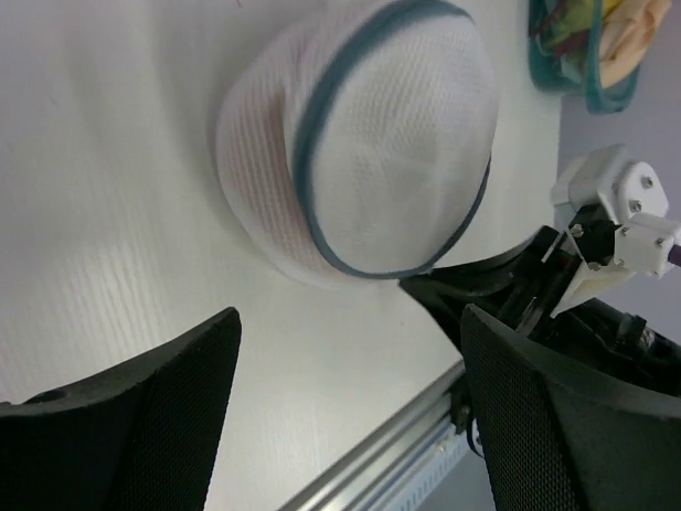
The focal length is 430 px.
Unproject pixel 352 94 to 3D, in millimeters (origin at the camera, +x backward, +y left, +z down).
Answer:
(-191, -5, -71)

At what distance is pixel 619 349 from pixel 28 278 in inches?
11.32

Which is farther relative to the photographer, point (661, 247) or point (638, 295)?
point (638, 295)

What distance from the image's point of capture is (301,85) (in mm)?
190

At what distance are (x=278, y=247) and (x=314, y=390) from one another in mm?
140

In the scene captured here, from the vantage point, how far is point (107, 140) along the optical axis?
0.205 m

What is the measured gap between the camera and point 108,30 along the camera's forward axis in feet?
0.652

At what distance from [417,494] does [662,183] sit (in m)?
0.573

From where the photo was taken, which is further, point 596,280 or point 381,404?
point 381,404

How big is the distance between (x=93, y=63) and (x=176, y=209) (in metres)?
0.076

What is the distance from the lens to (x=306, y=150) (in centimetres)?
19.5

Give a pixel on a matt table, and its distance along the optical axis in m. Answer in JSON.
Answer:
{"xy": [103, 236], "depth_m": 0.209}

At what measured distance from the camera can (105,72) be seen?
200mm

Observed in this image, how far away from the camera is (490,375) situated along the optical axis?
0.115 meters

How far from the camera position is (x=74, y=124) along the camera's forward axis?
0.194 meters

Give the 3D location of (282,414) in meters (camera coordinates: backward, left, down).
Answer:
(-0.312, 0.042, 0.115)

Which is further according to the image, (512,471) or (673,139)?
(673,139)

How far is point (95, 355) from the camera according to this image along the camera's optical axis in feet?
0.702

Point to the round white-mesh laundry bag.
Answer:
(379, 137)
